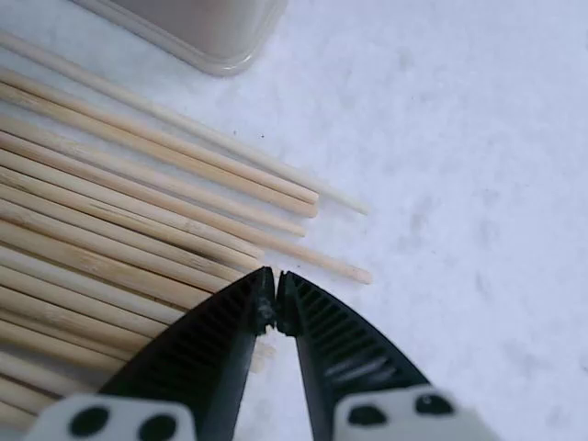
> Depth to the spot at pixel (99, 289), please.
~15.2 centimetres.
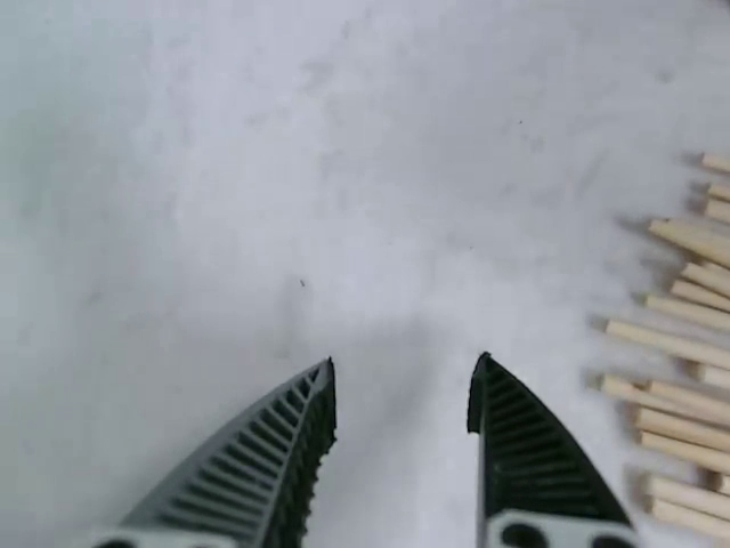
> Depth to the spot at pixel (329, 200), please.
~14.3 centimetres.
